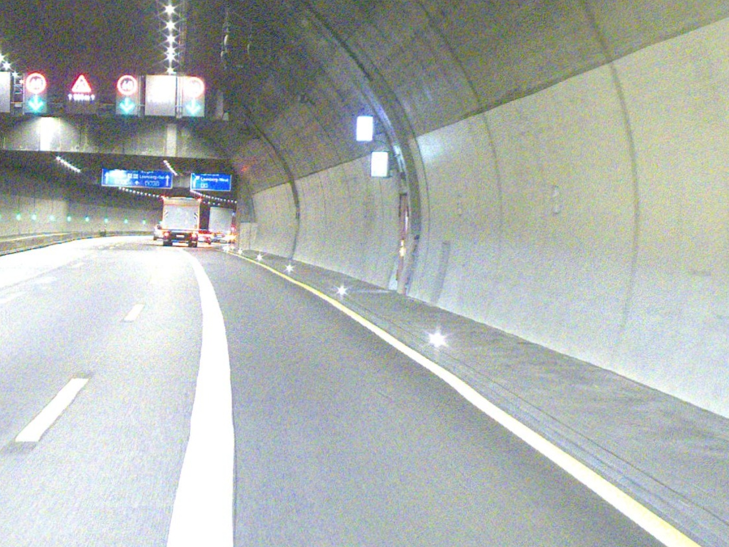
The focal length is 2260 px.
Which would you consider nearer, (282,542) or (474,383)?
(282,542)

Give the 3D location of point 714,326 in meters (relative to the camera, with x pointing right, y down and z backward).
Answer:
(2.86, 0.42, -18.62)

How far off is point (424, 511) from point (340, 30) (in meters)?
33.8

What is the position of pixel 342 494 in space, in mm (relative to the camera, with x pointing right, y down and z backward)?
(-123, 1239, -12771)

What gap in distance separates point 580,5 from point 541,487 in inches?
403

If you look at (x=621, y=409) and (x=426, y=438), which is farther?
(x=621, y=409)

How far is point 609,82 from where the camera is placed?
23.3 meters

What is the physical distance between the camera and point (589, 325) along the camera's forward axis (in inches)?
982

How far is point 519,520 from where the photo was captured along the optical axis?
11.7 metres

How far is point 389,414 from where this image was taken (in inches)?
708

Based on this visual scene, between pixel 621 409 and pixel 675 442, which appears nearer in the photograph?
pixel 675 442

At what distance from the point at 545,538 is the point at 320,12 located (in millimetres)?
35489

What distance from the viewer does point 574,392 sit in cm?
1982

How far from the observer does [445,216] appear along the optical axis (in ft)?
139

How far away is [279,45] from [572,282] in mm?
27615

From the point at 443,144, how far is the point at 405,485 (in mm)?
28333

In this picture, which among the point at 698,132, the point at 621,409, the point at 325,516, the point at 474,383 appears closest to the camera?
the point at 325,516

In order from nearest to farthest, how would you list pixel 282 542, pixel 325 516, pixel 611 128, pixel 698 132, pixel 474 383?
pixel 282 542
pixel 325 516
pixel 698 132
pixel 474 383
pixel 611 128

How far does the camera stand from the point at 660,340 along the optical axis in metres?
20.9

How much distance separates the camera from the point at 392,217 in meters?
54.9

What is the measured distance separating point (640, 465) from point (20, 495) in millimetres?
3961

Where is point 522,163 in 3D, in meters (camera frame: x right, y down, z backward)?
(2.18, -1.50, -31.23)

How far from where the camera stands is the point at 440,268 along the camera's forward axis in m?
42.5
